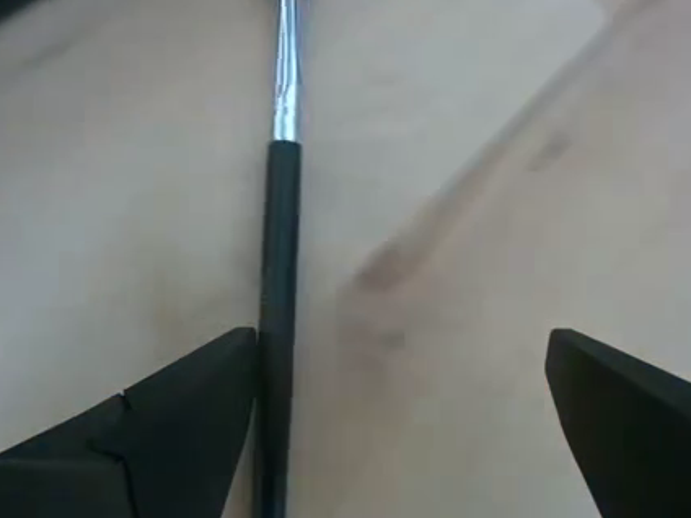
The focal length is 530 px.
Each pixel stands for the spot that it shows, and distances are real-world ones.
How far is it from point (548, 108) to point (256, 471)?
114 millimetres

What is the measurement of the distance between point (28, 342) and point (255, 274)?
45mm

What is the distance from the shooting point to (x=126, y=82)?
0.385 ft

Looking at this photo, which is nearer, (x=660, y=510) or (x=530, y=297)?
(x=660, y=510)

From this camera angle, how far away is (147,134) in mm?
116

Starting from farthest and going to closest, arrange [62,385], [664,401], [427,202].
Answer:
[427,202]
[62,385]
[664,401]

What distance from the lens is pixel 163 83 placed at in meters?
0.119

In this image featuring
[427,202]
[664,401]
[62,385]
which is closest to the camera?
[664,401]

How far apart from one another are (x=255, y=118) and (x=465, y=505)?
0.321ft

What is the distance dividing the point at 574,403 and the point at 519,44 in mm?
96

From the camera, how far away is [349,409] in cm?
11.2

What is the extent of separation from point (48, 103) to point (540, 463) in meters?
0.133

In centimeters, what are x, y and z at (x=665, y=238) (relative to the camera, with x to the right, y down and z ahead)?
(8.6, -0.5, 13.7)

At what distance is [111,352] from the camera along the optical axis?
0.347ft

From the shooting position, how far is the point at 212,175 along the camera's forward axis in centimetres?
11.7

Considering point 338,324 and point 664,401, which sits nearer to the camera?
point 664,401

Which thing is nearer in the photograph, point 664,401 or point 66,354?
point 664,401

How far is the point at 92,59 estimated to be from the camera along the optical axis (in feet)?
0.383

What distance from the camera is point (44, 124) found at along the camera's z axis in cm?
11.2

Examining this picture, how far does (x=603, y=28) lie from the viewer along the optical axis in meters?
0.148

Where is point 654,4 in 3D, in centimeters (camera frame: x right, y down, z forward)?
(9.3, -7.7, 15.4)

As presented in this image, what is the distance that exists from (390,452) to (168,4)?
11.3 cm

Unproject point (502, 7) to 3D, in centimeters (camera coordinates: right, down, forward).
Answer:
(4.3, -6.9, 14.2)
